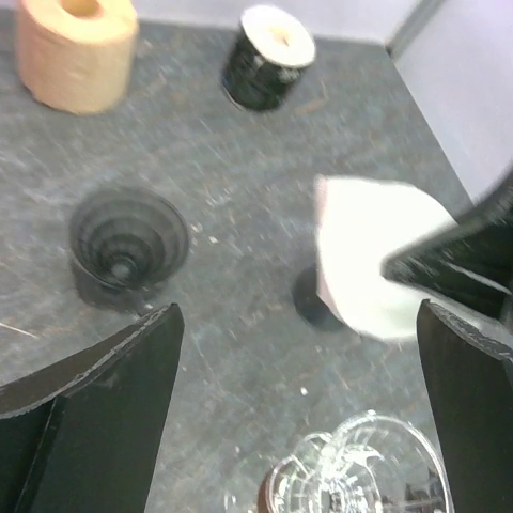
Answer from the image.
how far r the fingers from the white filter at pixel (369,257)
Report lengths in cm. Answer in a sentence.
Distance from the claw tips to the white filter at pixel (369,257) is estimated at 10.4 centimetres.
